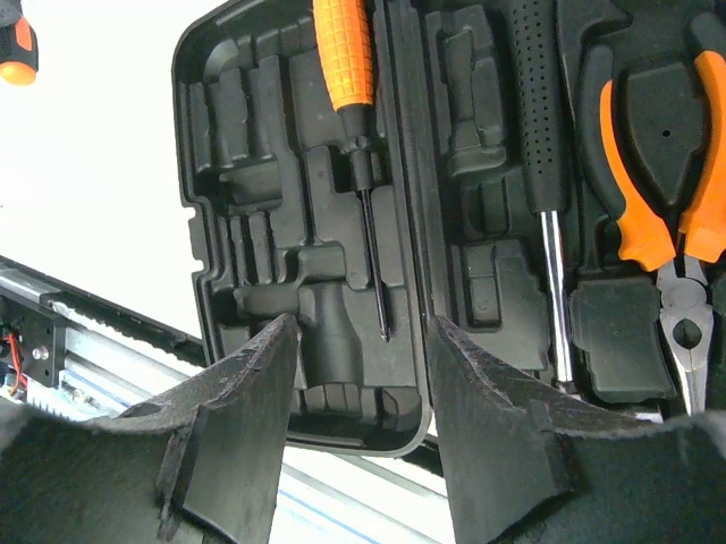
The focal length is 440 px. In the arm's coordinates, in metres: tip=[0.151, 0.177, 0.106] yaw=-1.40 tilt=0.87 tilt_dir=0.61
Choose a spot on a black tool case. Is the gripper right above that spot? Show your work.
Black tool case: pixel (278, 240)
Spot straight below the gripper: (429, 289)
Gap right in the image: about -0.093 m
Gap up in the image: about 0.020 m
Image right, in the arm's axes = (cos(yaw), sin(yaw)) = (cos(-1.40), sin(-1.40)) = (0.170, -0.985)
Image up, in the arm's axes = (-sin(yaw), cos(yaw)) = (0.985, 0.170)
Move = gap right * image right + gap up * image up = -0.093 * (0.170, -0.985) + 0.020 * (0.985, 0.170) = (0.004, 0.095) m
Goal = tip + move = (0.151, 0.177) + (0.004, 0.095) = (0.155, 0.272) m
Length of the move = sqrt(0.004^2 + 0.095^2) = 0.095 m
Lined up (within 0.02 m)? 0.095 >= 0.02, so no
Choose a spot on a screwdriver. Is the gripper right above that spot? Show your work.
Screwdriver: pixel (342, 25)
Spot straight below the gripper: (429, 289)
Gap right in the image: about -0.046 m
Gap up in the image: about 0.128 m
Image right, in the arm's axes = (cos(yaw), sin(yaw)) = (cos(-1.40), sin(-1.40)) = (0.170, -0.985)
Image up, in the arm's axes = (-sin(yaw), cos(yaw)) = (0.985, 0.170)
Move = gap right * image right + gap up * image up = -0.046 * (0.170, -0.985) + 0.128 * (0.985, 0.170) = (0.118, 0.067) m
Goal = tip + move = (0.151, 0.177) + (0.118, 0.067) = (0.269, 0.244) m
Length of the move = sqrt(0.118^2 + 0.067^2) = 0.136 m
Lined up (within 0.02 m)? 0.136 >= 0.02, so no
